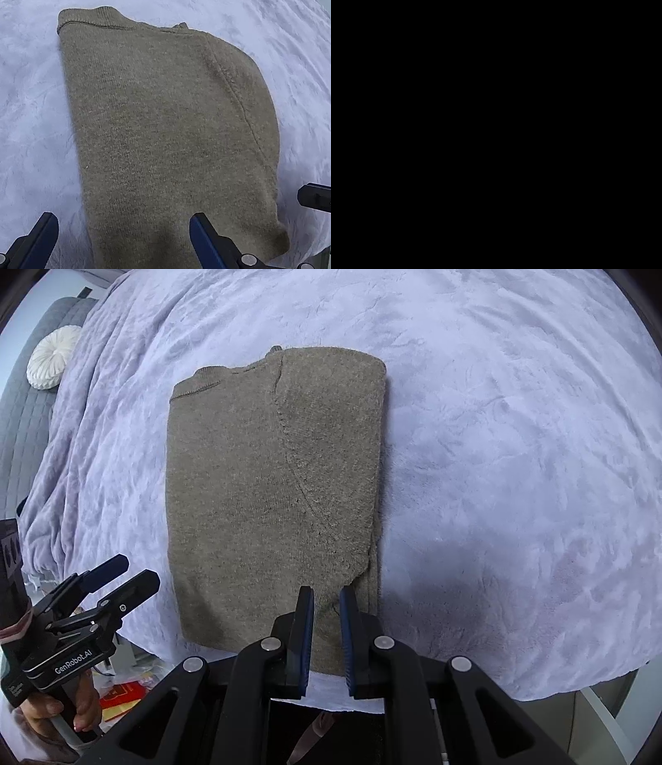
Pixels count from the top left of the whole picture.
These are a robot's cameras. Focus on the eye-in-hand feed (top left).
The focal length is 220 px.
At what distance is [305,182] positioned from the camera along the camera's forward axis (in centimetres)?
27.8

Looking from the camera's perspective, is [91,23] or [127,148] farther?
[91,23]

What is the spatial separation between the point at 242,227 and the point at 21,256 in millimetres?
192

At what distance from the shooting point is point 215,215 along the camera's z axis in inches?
7.39

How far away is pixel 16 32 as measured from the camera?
0.213 meters

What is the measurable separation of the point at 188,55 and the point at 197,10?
0.144 meters

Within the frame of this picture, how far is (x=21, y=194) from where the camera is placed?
0.547ft

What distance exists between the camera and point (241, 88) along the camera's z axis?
0.738ft

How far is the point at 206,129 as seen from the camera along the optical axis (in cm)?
19.8

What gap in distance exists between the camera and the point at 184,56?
0.762 ft

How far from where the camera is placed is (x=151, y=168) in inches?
6.66

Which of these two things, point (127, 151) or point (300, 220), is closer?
point (127, 151)

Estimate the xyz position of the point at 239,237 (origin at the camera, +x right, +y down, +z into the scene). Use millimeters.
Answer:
(76, 97, 188)

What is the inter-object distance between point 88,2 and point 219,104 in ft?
0.748

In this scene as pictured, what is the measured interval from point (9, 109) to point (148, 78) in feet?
0.486

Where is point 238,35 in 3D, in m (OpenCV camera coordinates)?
(0.131, -0.169, 0.333)
